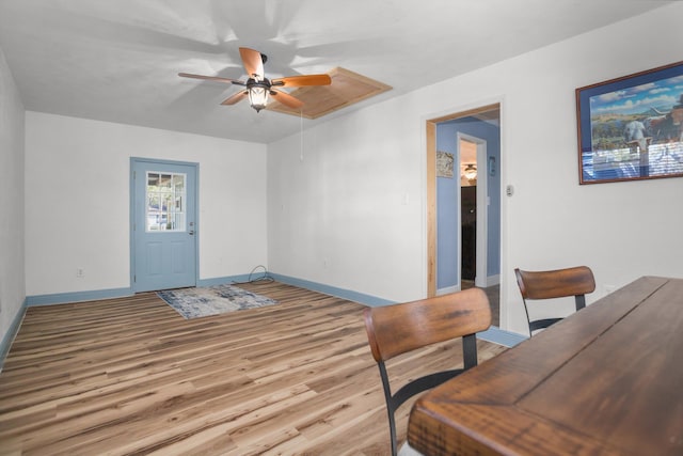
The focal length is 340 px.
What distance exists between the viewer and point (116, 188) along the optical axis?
5.04 metres

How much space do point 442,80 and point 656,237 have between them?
7.38 feet

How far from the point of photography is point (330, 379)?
2379 millimetres

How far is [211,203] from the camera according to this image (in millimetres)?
5910

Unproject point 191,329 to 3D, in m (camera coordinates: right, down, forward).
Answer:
(-1.53, 1.03, 3.51)

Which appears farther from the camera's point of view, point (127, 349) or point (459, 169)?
point (459, 169)

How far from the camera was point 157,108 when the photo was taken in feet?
14.3

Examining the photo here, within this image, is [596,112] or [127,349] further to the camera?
[127,349]

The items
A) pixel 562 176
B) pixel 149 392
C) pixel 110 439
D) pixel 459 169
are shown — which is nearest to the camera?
pixel 110 439

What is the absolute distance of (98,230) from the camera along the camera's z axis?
4.91 meters

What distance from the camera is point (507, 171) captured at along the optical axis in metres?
3.02

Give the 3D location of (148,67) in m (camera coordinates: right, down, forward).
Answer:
(-1.79, -1.48, 3.20)

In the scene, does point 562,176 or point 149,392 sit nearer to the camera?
point 149,392

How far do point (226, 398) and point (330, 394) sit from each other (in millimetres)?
639

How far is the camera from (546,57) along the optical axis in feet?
9.09

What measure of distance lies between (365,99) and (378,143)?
1.75 feet

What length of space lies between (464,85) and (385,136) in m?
1.08

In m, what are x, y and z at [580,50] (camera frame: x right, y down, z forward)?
(1.79, -1.33, 2.59)

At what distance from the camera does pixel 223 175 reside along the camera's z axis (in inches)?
237

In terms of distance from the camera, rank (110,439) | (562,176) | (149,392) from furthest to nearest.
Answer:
(562,176) → (149,392) → (110,439)

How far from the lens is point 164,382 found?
2.34 metres

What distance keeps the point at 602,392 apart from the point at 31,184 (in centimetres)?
597

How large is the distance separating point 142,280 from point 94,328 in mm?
1798
